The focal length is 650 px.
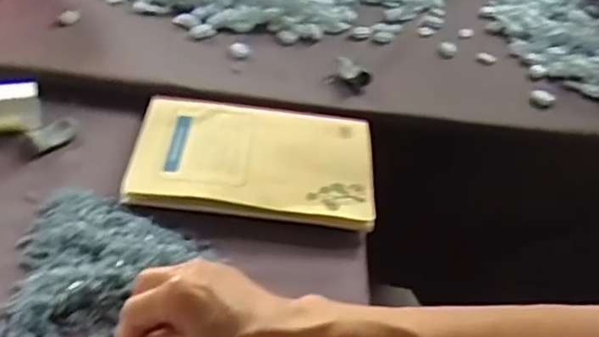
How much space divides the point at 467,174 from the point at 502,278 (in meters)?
0.17

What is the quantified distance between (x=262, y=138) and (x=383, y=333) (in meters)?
0.26

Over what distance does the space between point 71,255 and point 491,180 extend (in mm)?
417

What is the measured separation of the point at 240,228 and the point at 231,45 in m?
0.25

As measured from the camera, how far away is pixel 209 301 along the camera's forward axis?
1.275 feet

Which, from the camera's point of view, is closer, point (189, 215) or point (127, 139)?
point (189, 215)

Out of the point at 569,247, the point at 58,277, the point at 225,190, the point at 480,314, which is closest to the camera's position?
the point at 480,314

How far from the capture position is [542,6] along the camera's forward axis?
869 mm

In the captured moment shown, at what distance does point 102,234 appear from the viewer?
0.49 meters

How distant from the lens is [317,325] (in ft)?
1.28

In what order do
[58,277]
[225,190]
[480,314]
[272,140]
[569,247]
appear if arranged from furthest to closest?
1. [569,247]
2. [272,140]
3. [225,190]
4. [58,277]
5. [480,314]

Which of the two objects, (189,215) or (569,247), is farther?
(569,247)

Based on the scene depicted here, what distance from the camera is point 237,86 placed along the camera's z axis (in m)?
0.71

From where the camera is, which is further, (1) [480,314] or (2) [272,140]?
(2) [272,140]

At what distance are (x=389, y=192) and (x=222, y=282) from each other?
1.009 feet

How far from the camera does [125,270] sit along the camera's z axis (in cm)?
46.7

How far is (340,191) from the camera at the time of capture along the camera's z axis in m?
0.56

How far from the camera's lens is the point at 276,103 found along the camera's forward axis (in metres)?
0.64

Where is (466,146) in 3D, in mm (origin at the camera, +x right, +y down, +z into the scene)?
(164, -21, 654)

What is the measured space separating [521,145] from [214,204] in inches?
12.47

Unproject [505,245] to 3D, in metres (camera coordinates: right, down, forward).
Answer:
(0.226, 0.084, 0.737)

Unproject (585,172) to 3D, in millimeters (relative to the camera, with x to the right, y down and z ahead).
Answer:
(285, 4, 671)

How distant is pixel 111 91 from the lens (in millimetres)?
643
